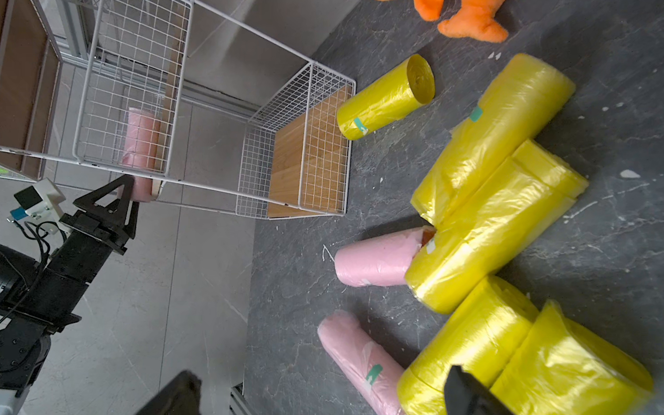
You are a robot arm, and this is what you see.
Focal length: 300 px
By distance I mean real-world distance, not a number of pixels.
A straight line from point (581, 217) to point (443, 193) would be 95 mm long.
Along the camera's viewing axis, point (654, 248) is 183 mm out.
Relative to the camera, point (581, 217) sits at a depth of 214 mm.
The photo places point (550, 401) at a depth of 174 mm.
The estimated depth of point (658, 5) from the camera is 198 mm.
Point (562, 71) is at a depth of 237 mm.
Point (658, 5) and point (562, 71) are 54 mm apart.
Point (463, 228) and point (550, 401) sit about 112 mm from each other.
